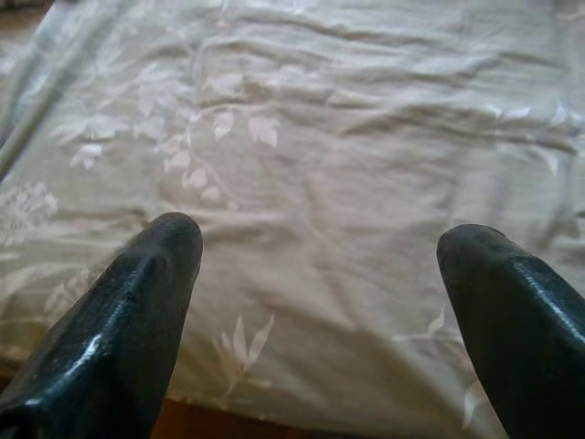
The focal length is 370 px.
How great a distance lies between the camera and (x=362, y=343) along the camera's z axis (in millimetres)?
288

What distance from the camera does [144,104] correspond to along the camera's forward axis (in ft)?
1.236

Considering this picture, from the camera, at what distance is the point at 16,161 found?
0.342 meters

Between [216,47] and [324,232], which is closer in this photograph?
[324,232]

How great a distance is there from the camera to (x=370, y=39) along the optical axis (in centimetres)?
43.0

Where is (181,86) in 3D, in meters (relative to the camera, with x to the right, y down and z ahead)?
(-0.118, -0.141, 0.389)

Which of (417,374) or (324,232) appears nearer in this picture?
(417,374)

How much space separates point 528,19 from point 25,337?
2.090 feet

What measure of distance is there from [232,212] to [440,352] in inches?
8.15

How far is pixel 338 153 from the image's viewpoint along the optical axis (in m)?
0.360

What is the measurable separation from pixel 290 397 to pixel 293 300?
7.8 cm

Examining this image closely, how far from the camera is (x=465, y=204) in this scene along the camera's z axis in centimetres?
33.9

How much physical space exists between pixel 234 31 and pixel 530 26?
0.363 metres

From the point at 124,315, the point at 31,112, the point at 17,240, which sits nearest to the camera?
the point at 124,315

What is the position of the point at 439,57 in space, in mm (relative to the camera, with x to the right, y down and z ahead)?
(169, -187, 421)

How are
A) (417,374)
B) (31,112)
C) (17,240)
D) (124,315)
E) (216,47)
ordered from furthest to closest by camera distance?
(216,47), (31,112), (17,240), (417,374), (124,315)

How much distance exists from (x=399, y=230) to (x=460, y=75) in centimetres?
21.1

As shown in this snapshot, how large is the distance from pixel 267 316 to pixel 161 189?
151mm

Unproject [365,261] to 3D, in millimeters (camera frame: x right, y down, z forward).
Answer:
(61, 35, 312)

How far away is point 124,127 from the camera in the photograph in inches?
14.33

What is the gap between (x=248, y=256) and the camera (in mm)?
312

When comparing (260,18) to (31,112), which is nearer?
(31,112)

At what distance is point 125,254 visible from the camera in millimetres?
75
